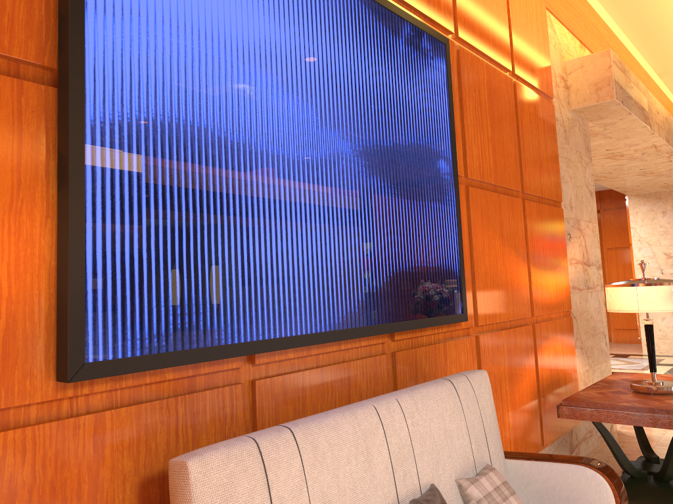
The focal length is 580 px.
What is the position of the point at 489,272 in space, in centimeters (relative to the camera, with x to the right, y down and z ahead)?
(86, 24, 326)

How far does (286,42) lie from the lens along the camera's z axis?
80.2 inches

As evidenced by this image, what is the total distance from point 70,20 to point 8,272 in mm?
624

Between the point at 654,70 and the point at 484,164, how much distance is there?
249 inches

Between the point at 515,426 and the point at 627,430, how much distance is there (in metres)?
2.30

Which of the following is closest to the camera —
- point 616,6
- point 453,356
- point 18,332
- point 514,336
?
point 18,332

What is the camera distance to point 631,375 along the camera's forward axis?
418 cm

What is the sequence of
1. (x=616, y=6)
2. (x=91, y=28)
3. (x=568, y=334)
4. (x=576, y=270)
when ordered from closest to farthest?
1. (x=91, y=28)
2. (x=568, y=334)
3. (x=576, y=270)
4. (x=616, y=6)

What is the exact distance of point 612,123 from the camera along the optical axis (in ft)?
17.8

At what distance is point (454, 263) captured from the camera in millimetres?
2833

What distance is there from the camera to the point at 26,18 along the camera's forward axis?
139 cm

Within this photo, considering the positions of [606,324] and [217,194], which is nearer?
[217,194]

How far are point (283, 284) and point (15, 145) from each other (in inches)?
34.7

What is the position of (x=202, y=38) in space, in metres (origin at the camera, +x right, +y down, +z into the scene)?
(-0.40, -0.57, 1.74)

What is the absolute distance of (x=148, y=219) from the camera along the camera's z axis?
1536mm

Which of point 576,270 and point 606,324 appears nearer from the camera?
point 576,270

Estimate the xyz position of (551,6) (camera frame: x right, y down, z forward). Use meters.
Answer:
(1.74, -1.80, 4.72)

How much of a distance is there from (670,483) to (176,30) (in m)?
3.61

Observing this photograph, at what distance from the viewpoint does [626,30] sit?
22.4 ft

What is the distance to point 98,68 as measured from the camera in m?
1.47

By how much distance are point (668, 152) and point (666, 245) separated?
12.0ft

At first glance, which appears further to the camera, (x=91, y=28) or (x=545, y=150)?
(x=545, y=150)

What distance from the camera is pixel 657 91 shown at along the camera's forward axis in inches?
321
